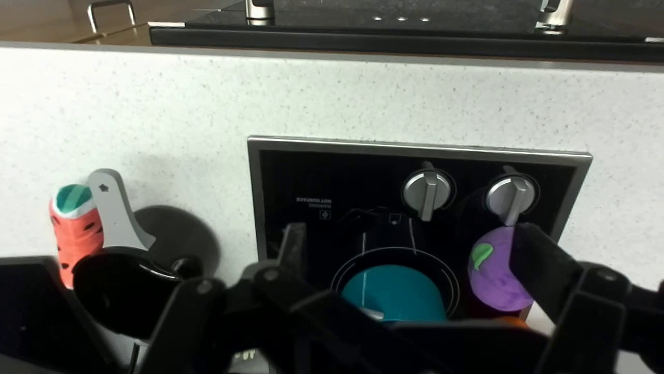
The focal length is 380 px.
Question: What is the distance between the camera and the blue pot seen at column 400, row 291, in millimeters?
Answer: 359 millimeters or so.

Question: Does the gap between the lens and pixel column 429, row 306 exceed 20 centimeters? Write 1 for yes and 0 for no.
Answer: 1

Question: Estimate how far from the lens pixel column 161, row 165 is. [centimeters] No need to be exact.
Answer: I'd estimate 37 centimeters.

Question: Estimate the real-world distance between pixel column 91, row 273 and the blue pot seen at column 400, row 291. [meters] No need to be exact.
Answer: ~0.28 meters

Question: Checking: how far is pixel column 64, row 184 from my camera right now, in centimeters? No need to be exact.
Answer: Maybe 39 centimeters.

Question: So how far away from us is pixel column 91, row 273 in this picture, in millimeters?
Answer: About 331 millimeters from the camera.

